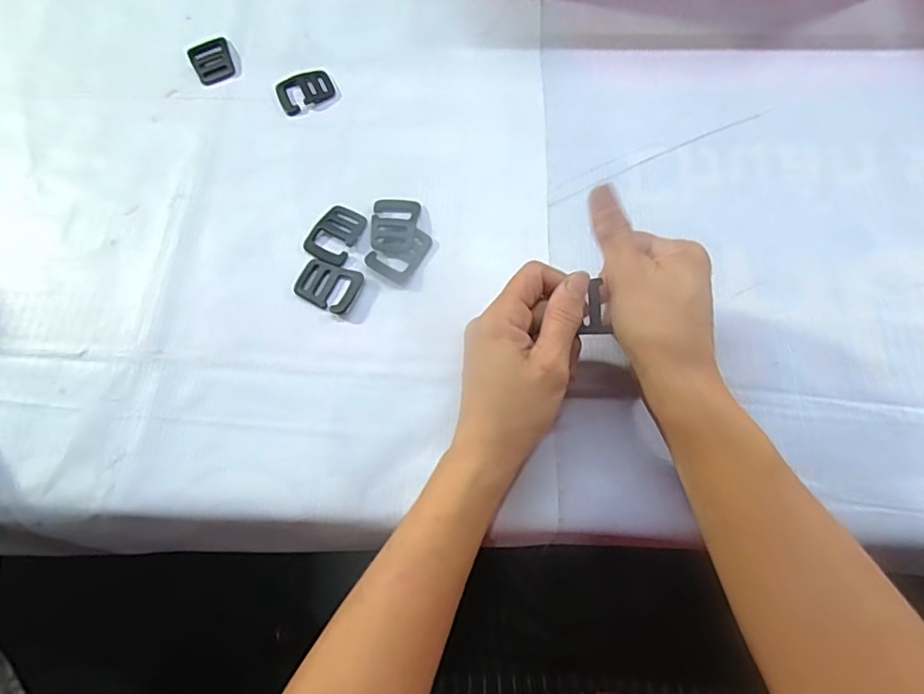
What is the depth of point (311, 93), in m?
0.42
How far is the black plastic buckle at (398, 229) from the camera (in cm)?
38.7
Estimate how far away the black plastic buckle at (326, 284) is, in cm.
37.4
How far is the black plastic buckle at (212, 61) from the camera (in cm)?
44.6
